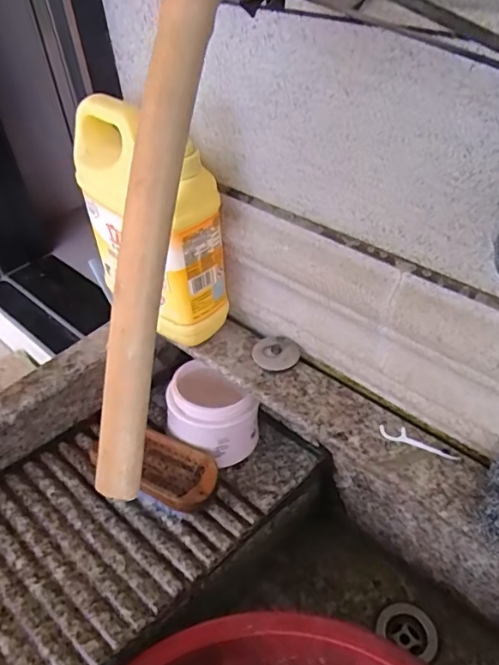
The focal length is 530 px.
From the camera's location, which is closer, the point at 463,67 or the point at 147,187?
the point at 147,187

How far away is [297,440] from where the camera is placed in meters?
0.600

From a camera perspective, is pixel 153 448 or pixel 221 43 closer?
pixel 221 43

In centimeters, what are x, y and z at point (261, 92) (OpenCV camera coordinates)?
(0.9, -18.0, 40.1)

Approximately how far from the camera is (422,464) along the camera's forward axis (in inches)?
17.33

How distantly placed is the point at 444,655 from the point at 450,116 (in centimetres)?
49.1

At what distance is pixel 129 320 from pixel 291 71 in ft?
0.757

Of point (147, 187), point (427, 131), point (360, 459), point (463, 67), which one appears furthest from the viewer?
point (360, 459)

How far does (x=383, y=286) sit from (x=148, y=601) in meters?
0.321

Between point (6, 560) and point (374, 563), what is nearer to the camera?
point (6, 560)

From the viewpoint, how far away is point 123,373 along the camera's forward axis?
0.864 ft

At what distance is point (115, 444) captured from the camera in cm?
27.1

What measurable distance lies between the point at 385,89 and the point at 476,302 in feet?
0.498

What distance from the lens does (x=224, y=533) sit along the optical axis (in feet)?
1.649

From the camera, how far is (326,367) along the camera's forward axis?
52.9 cm

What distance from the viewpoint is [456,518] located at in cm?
40.3

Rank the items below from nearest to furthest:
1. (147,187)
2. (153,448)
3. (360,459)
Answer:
1. (147,187)
2. (360,459)
3. (153,448)

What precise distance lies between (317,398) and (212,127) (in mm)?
262

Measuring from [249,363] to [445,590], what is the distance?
318mm

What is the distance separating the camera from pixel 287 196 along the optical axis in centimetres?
43.9

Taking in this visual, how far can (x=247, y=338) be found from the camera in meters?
0.561

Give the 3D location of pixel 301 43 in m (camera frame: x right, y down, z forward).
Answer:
(0.035, -0.193, 0.356)

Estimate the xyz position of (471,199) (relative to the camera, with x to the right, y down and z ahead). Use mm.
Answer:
(137, -83, 330)
